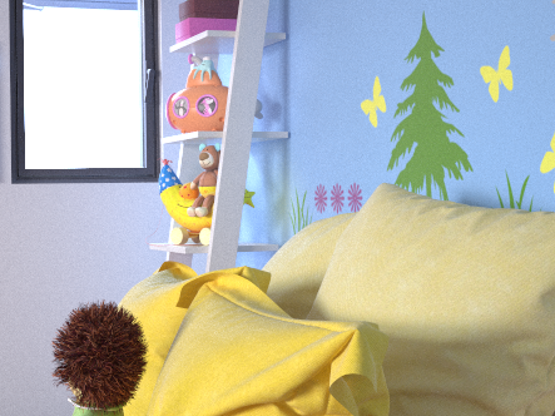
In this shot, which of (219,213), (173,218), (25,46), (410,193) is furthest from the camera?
(25,46)

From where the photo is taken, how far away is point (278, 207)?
123 inches

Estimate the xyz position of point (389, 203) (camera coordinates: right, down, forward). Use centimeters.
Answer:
(19, -1, 196)

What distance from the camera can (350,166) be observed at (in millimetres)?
2695

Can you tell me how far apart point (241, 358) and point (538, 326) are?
0.44 meters

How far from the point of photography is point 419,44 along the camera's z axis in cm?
238

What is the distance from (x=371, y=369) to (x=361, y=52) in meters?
1.35

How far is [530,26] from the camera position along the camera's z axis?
2016 millimetres

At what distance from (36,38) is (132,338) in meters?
1.95

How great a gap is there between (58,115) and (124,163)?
0.88 feet

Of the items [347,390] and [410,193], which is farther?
[410,193]

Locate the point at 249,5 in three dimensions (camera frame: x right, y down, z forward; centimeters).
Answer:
(-7, -54, 295)

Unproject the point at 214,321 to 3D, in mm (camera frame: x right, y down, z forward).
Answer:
(-100, 180, 1762)

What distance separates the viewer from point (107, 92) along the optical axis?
11.8 ft

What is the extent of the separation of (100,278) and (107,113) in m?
0.54

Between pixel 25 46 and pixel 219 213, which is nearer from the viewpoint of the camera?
pixel 219 213

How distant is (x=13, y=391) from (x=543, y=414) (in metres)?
2.14

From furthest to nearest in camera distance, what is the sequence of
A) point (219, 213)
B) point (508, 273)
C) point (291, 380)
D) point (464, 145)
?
1. point (219, 213)
2. point (464, 145)
3. point (508, 273)
4. point (291, 380)

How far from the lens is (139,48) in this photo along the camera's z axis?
11.9ft

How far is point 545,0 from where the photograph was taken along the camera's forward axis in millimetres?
1974

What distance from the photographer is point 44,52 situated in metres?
3.52

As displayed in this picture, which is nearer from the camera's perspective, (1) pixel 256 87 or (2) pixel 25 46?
(1) pixel 256 87

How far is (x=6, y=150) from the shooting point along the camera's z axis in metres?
3.41
